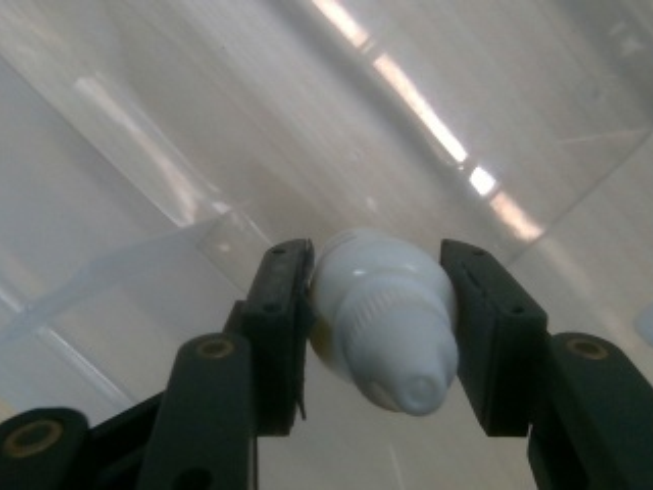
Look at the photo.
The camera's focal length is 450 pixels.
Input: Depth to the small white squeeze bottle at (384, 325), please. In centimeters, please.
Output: 7.2 cm.
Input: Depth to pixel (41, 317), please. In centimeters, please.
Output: 18.2 cm.
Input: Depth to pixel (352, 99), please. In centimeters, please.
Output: 16.4 cm.
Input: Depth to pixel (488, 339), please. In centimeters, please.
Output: 7.5 cm.
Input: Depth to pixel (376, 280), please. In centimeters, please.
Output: 8.0 cm.
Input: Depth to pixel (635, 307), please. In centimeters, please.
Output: 17.9 cm.
